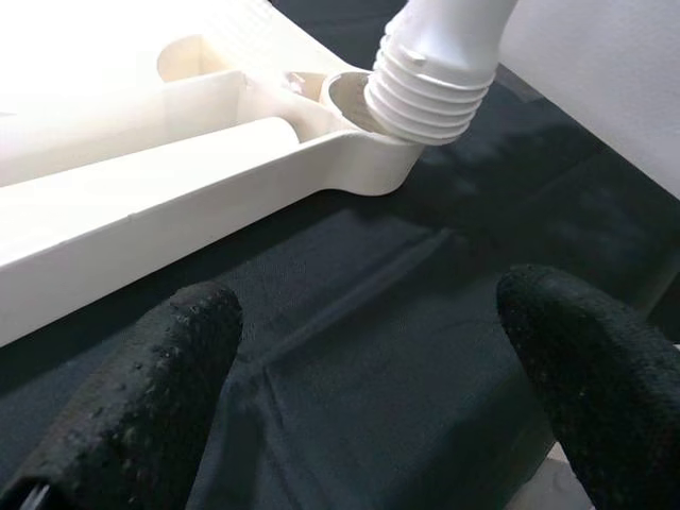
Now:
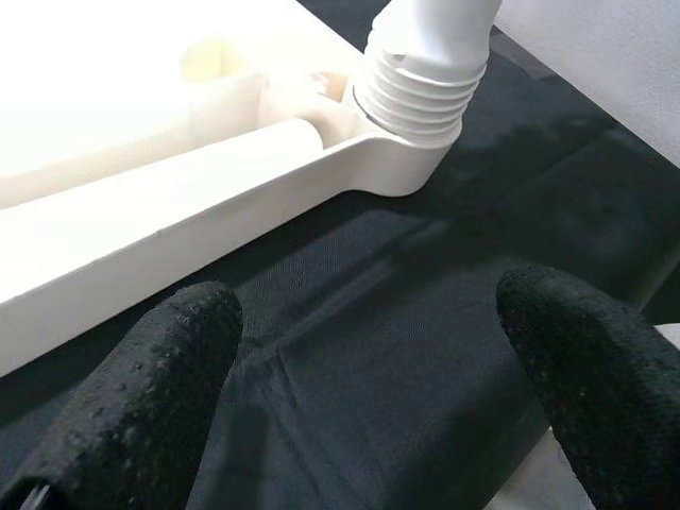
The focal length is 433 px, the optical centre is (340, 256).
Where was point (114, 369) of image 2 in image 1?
on the gripper
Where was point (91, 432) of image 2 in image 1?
on the gripper
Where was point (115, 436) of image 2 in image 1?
on the gripper
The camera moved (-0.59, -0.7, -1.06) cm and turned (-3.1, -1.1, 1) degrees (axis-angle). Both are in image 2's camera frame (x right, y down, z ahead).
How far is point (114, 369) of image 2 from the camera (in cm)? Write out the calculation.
Same point in image 1: it moves with the camera, so can't triangulate
Depth by eye ≈ 6.3 cm
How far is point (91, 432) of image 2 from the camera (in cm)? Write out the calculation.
Same point in image 1: it moves with the camera, so can't triangulate
Depth by eye ≈ 5.4 cm
